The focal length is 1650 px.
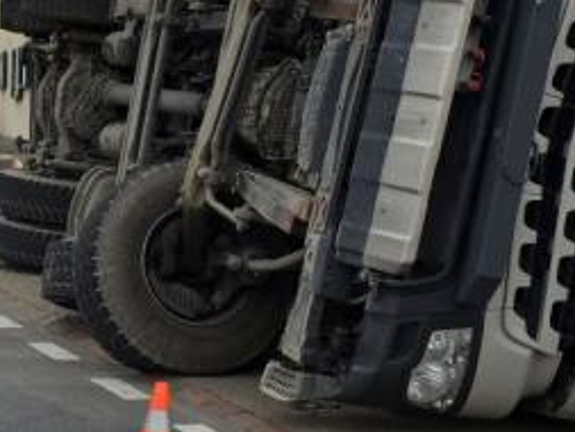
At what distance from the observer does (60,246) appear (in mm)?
8988

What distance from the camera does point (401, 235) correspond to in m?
5.96

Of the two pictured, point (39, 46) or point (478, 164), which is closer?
point (478, 164)

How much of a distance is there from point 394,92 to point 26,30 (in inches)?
226

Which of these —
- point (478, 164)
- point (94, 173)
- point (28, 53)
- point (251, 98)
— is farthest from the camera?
point (28, 53)

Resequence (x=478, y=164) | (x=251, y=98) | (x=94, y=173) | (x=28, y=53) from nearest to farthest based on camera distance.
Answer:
1. (x=478, y=164)
2. (x=251, y=98)
3. (x=94, y=173)
4. (x=28, y=53)

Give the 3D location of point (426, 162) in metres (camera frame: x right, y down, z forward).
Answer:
(0.50, -0.19, 5.94)

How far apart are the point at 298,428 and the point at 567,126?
5.55ft

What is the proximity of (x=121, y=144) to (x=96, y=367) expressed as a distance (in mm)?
1721

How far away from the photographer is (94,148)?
10643 mm

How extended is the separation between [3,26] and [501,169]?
737 centimetres

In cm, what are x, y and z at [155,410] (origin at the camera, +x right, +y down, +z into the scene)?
(-48, 70, 603)

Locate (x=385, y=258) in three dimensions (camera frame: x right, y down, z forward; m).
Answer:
(0.35, 0.15, 5.99)

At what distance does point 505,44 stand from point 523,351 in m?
1.15

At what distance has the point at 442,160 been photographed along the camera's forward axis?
6.12 m

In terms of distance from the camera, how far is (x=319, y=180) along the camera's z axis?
6449 millimetres

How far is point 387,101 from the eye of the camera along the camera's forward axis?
6.09 m

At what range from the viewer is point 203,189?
763 cm

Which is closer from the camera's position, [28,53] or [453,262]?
[453,262]

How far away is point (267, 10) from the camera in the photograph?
24.6 ft

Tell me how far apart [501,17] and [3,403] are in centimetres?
283

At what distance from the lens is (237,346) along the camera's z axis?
7885mm

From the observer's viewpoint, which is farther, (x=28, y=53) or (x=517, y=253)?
(x=28, y=53)
